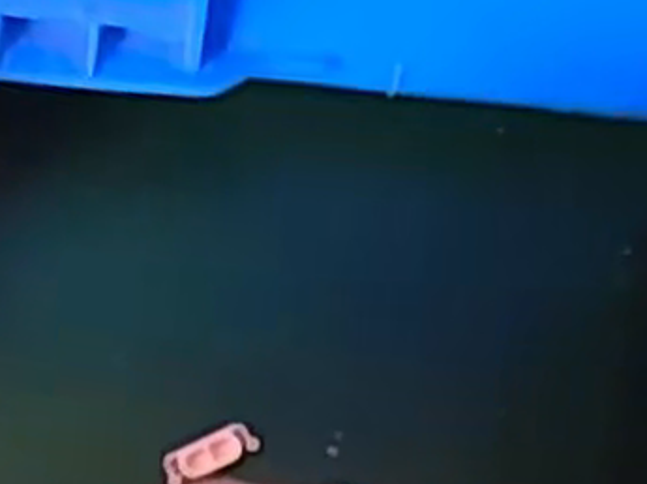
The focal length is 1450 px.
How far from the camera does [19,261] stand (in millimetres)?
381

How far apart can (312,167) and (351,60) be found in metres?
0.04

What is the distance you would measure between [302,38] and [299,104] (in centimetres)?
3.3

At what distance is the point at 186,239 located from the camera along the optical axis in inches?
15.67

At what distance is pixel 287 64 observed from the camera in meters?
0.38

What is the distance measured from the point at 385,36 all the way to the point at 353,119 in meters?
0.04

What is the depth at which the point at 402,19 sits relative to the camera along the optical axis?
14.34 inches

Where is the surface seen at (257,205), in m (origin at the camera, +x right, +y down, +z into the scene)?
(-0.018, -0.010, 0.405)

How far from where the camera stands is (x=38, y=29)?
370 millimetres

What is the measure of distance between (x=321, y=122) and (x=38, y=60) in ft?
0.28

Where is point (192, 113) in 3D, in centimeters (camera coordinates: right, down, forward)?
(-3.6, -3.5, 39.4)

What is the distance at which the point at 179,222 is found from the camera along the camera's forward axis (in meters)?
0.40

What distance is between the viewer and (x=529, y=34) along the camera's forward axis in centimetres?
36.2

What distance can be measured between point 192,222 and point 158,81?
48 mm

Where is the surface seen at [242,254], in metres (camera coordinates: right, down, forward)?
(-0.023, 0.003, 0.404)

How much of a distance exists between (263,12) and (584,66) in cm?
8.0

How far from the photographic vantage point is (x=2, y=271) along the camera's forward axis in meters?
0.38

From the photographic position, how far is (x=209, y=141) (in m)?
0.40
